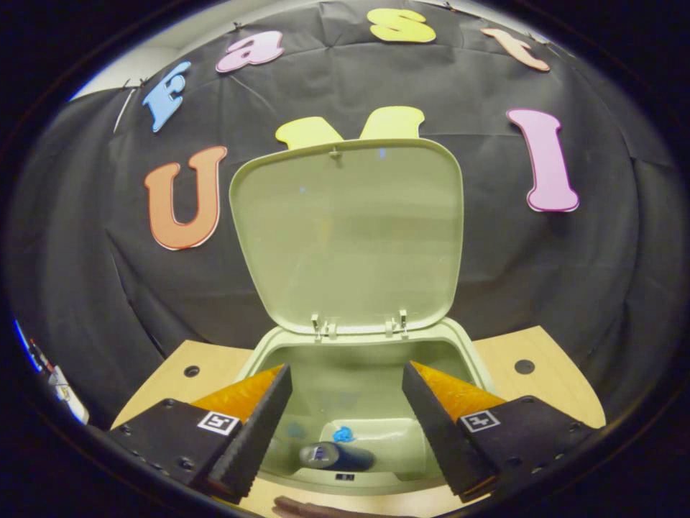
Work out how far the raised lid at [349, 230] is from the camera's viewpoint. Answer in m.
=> Its depth is about 0.187 metres.
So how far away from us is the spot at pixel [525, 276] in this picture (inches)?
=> The depth is 17.9 inches.
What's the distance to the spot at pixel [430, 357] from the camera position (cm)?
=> Maybe 22.0 centimetres.
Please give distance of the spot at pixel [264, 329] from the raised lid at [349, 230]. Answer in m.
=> Approximately 0.541 metres.
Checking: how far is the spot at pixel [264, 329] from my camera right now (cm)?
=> Maybe 60.1 centimetres.
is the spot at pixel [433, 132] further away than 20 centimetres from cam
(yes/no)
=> Yes
